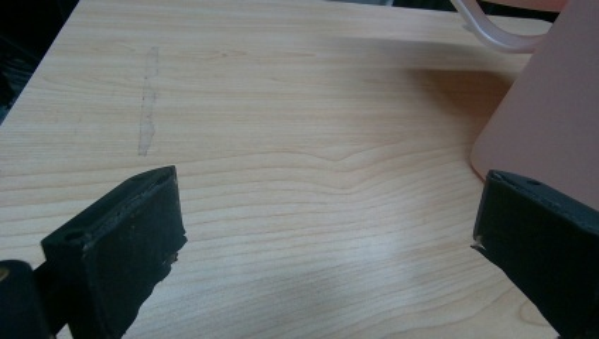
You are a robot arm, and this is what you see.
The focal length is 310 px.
### Along the viewing direction, how far away is the spot located at <548, 120>?
17.1 centimeters

### How far off is the spot at pixel <558, 209> from whoever took this picture?
6.6 centimeters

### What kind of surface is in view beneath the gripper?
A light wood-grain tabletop

### How far away from the viewer does the spot at pixel <360, 259> sit?
16.0 centimeters

### What is the true 3D distance from the spot located at <548, 120> to the spot at pixel <558, 209>?
13.9 centimeters

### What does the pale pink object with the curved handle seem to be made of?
It seems to be made of smooth plastic.

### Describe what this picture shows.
Two dark gripper fingers are held apart over a light wood-grain tabletop, with part of a pale pink container with a curved handle at the right edge.

